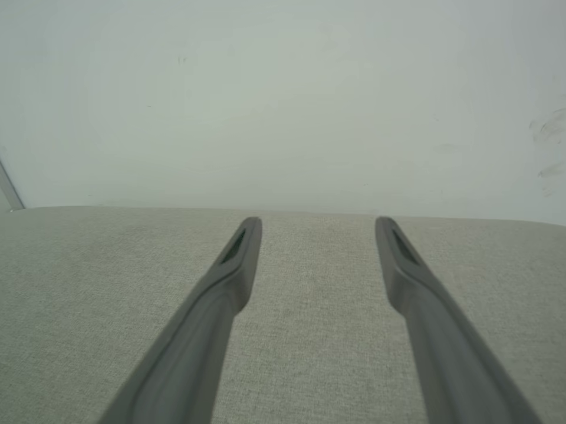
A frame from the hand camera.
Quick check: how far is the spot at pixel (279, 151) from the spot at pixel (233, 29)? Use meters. Roughly 0.250m.
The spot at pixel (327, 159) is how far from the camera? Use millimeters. 622mm, roughly.
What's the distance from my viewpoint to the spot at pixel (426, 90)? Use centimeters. 51.5cm or so.
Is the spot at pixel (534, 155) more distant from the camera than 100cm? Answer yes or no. No.
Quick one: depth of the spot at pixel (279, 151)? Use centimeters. 64.2cm or so.
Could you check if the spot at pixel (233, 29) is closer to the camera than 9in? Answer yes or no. No.
